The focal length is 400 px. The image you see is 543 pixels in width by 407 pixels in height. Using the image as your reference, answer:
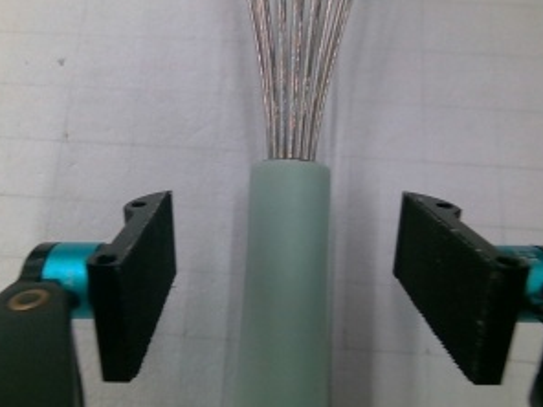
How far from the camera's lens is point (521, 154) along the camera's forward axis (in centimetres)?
13.2

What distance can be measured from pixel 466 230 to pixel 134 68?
0.370ft

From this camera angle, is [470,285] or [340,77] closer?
[470,285]

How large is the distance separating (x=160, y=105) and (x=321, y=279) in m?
0.078

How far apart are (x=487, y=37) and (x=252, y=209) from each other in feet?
0.339

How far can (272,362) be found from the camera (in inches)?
3.79

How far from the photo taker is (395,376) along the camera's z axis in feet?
0.390

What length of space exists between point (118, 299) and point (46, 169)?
82 mm

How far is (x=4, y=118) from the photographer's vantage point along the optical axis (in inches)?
5.06

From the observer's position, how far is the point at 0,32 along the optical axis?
0.439 feet

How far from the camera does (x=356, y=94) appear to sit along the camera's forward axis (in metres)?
0.134

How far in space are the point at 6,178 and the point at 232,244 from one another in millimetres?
78

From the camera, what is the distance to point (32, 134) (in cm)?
12.8

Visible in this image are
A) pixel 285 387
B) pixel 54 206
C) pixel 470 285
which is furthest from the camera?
pixel 54 206

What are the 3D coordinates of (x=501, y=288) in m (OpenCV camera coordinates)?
(0.037, 0.014, 0.066)

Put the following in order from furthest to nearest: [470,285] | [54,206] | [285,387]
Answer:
[54,206] > [285,387] > [470,285]

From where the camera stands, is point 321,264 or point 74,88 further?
point 74,88

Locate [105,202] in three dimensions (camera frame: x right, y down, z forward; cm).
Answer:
(-5.3, 0.0, 12.5)

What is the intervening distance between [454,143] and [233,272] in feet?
0.268

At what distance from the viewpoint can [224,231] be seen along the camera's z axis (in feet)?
0.408

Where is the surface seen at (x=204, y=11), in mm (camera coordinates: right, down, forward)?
(-24, -67, 138)

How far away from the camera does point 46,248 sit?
79 mm
